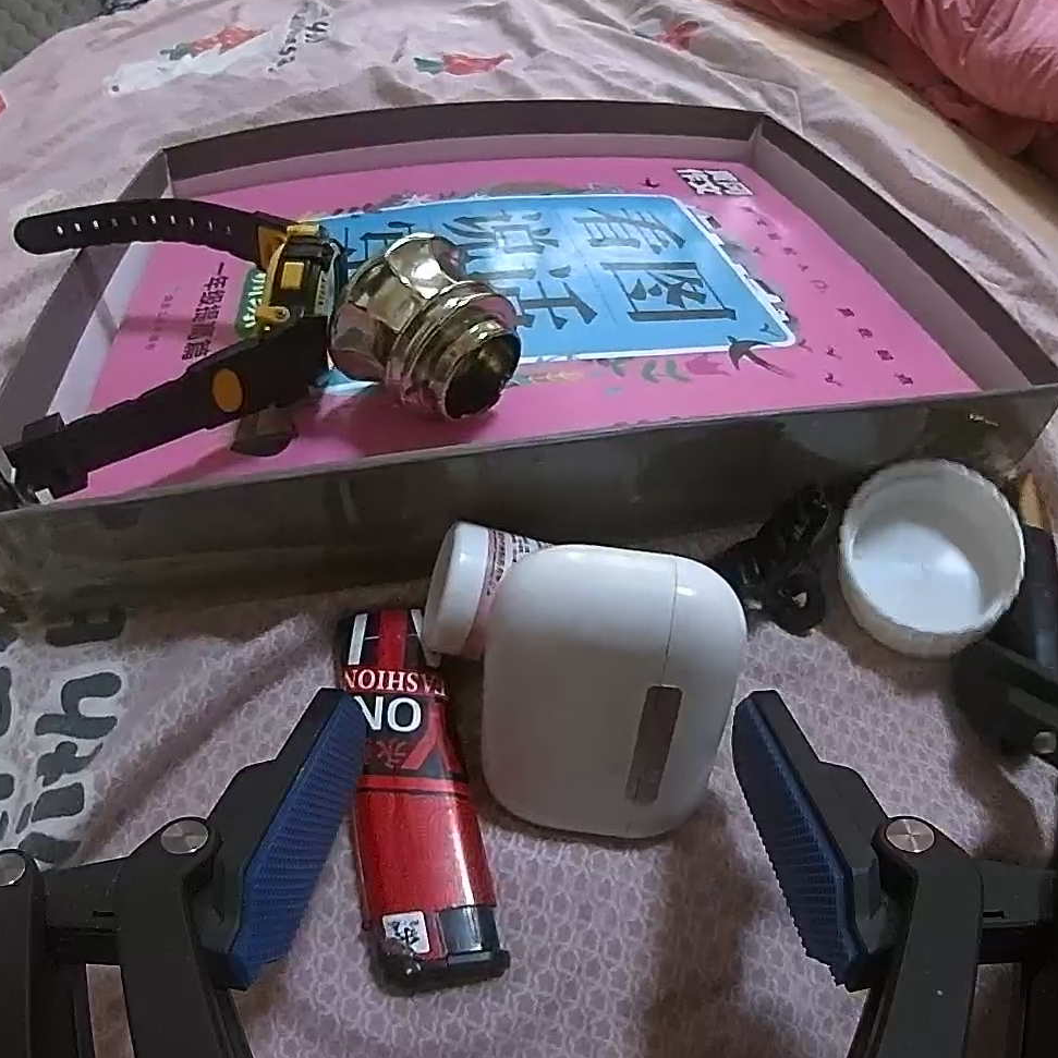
Looking at a see-through print of this image from the printed side, is the black clip to the left or right of the red lighter?
Right.
Which way would a fan aimed from the black clip at the red lighter push the air, right or left as seen by the camera?
Left.
